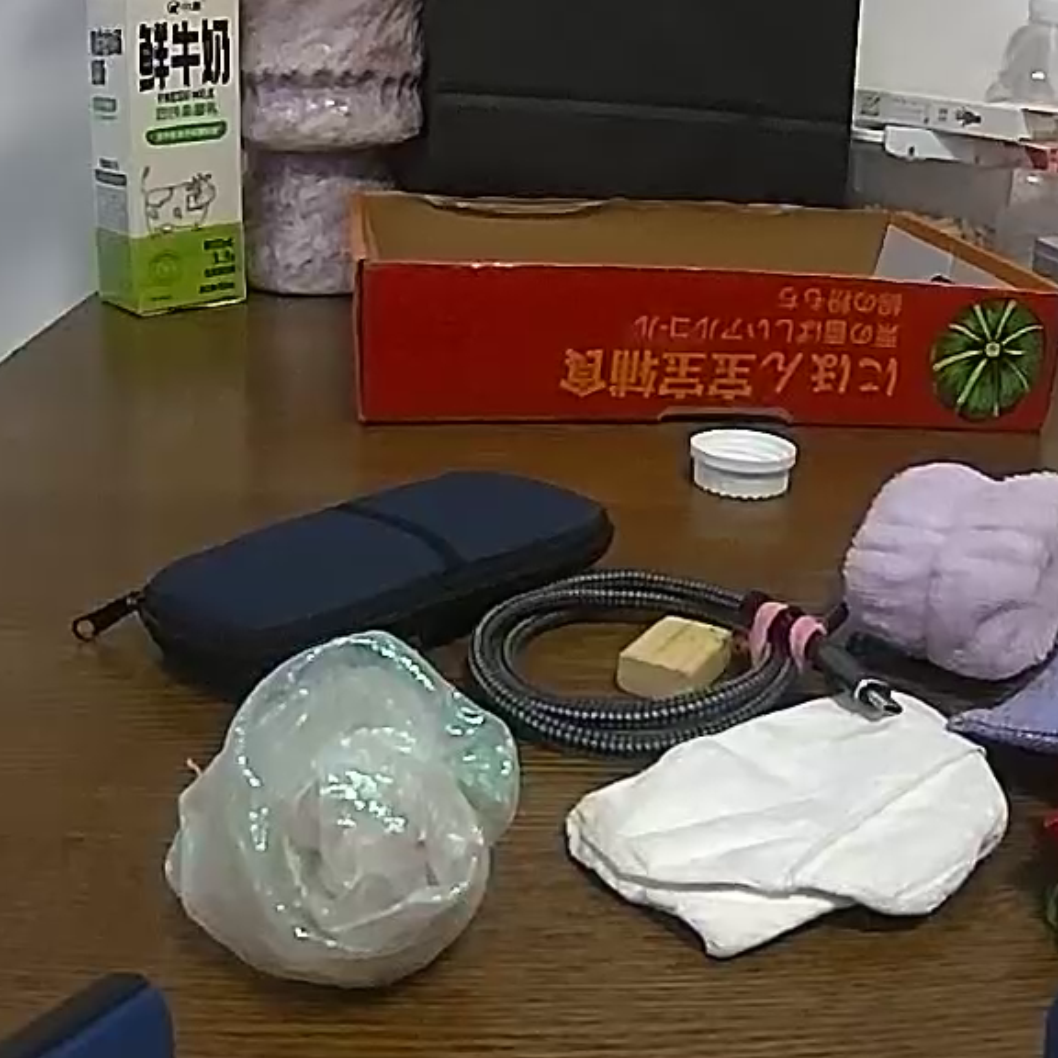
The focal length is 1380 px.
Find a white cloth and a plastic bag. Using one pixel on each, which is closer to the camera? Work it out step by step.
White cloth: at (805, 812), depth ≈ 30.4 cm
Plastic bag: at (357, 796), depth ≈ 23.2 cm
Compare the depths: 23.2 < 30.4
Closer to the camera: plastic bag
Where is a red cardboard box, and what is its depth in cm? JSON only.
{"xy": [592, 305], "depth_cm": 56.5}
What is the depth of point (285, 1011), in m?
0.25
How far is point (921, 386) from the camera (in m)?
0.61
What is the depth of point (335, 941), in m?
0.23
